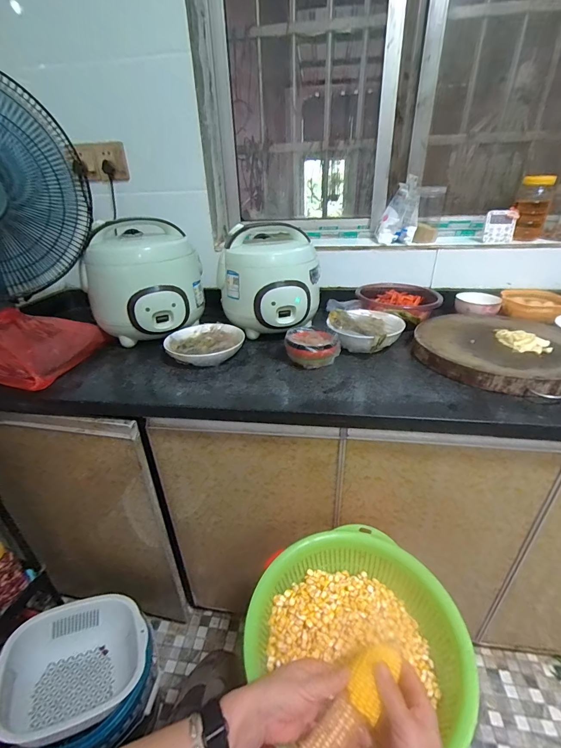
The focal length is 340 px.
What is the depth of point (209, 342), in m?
0.800
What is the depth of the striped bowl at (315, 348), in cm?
75.6
